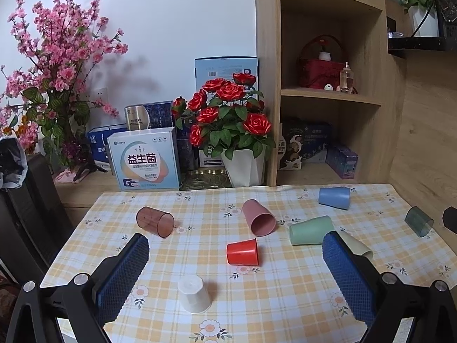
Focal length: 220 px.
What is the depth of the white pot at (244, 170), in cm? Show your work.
Actual span ≈ 13.4 cm
Opposite edges: (226, 169), (264, 166)
Apparent span = √((264 - 226)² + (169 - 166)²) = 38 px
Distance from the camera = focal length · actual span / apparent span = 220 · 13.4 / 38 = 77.6 cm
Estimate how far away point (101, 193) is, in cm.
81.1
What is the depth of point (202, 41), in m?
0.855
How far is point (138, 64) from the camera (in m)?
0.883
